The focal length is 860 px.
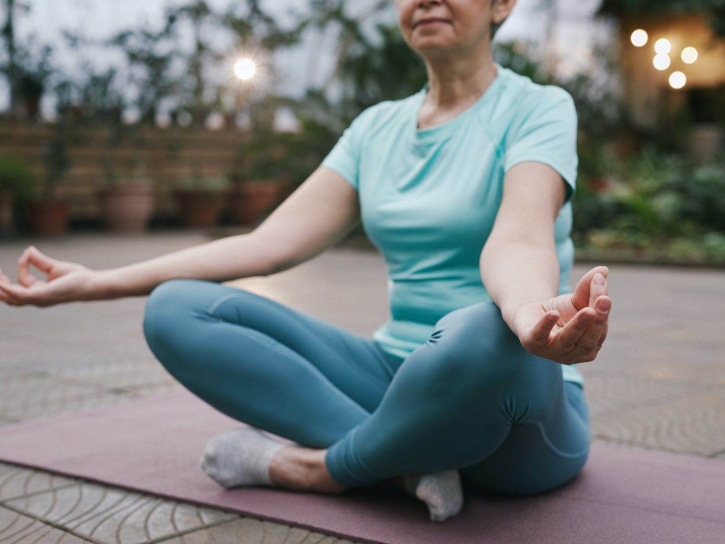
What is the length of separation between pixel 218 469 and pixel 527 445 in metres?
0.67

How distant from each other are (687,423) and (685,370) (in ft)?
2.97

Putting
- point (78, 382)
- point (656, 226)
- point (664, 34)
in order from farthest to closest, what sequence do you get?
point (664, 34)
point (656, 226)
point (78, 382)

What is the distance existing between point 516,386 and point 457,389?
0.10 meters

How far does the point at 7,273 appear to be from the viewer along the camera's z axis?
6959 millimetres

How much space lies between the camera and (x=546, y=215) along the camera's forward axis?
1582 millimetres

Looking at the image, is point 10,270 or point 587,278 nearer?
point 587,278

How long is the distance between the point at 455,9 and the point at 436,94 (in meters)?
0.25

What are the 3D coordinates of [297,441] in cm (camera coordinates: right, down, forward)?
(-14, 36, 182)

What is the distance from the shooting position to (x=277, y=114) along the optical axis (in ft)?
46.5

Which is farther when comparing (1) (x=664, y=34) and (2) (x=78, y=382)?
(1) (x=664, y=34)

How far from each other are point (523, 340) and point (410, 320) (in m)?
0.72

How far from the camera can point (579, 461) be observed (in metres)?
1.87

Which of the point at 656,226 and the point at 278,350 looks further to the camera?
the point at 656,226

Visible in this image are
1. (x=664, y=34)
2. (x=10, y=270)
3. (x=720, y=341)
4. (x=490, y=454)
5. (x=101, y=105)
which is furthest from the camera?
(x=664, y=34)

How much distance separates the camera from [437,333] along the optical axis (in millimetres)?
1499

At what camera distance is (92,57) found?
11.7 metres

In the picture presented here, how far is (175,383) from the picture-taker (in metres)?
3.10

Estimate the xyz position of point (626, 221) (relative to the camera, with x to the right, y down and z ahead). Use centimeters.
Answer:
(286, -55, 933)

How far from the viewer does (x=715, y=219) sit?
963 centimetres

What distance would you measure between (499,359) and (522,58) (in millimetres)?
8295

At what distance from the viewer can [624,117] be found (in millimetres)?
15616

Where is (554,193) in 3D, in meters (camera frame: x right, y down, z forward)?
(0.36, -0.15, 1.62)
